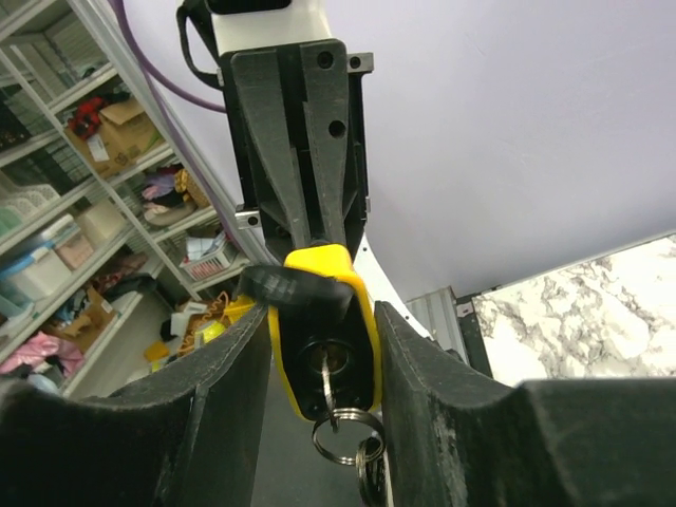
Quick one: the point at (217, 480) nearer the lens than the point at (22, 276)?
Yes.
Which of these two is further from the camera: the point at (124, 182), the point at (61, 282)?
It would be the point at (124, 182).
Depth estimate for the point at (520, 232), please. Use centimetres. A rough figure will do.
76 cm or so.
Checking: how far is the point at (135, 271) from my camera right now (centimetres)? A rough figure will do.
Approximately 258 cm.
The point at (135, 271) from the point at (520, 232), distance (centimetres)? A rough figure will do.
They're about 244 cm apart.
